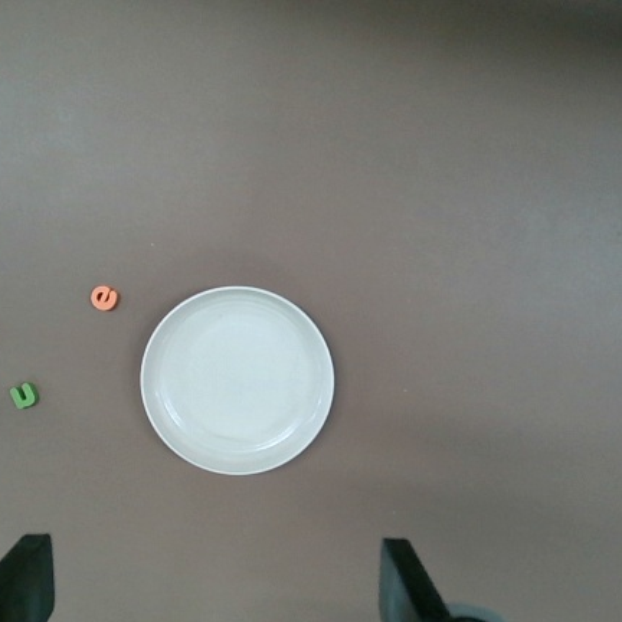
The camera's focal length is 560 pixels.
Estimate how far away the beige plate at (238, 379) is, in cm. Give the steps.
Actual span ≈ 20.0 cm
Edge pixels: (169, 312), (304, 448)
Span in the image = √((304 − 169)² + (448 − 312)²) = 192 px
Depth = focal length × actual span / span in the image = 560 × 20.0 / 192 = 58.3 cm
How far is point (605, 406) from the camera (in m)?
0.595
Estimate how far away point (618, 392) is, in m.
0.593
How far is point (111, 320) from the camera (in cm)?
59.1
